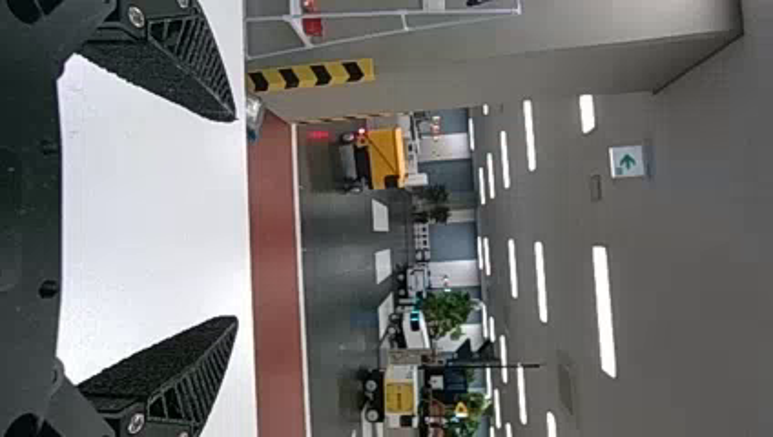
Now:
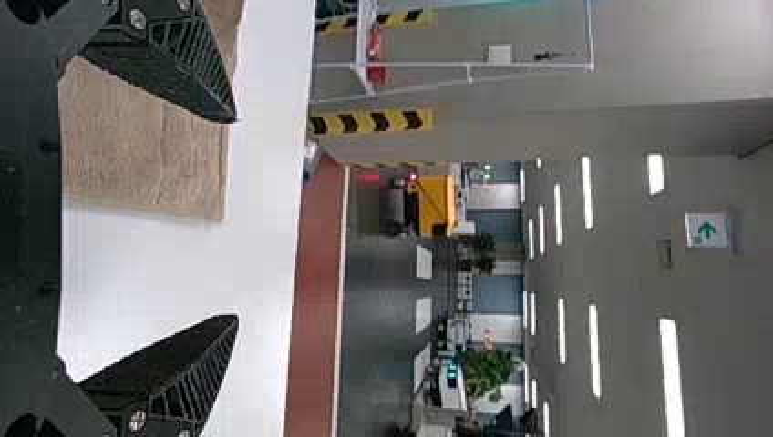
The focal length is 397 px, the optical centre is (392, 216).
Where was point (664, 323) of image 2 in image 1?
[596, 249]
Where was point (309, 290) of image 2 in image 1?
[267, 247]
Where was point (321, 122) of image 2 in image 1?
[261, 79]
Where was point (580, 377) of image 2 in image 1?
[529, 307]
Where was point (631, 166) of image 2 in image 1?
[565, 108]
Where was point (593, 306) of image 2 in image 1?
[539, 243]
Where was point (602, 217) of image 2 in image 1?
[543, 159]
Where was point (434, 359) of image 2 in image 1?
[397, 307]
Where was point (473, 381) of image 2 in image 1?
[434, 323]
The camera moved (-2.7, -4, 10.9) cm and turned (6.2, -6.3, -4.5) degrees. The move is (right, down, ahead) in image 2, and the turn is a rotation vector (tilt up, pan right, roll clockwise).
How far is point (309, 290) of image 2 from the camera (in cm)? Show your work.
In image 1: (267, 247)
Lens distortion: small
With the camera's turn undone = (267, 247) rotated by (-6.2, 6.3, 4.5) degrees = (309, 281)
Parallax in y = 281 − 290 = -9 px, too small to triangulate
Estimated depth ≈ 257.8 cm
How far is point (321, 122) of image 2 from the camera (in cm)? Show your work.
In image 1: (261, 79)
Lens distortion: small
With the camera's turn undone = (261, 79) rotated by (-6.2, 6.3, 4.5) degrees = (320, 121)
Parallax in x = 320 − 321 = -1 px, too small to triangulate
Estimated depth ≈ 234.7 cm
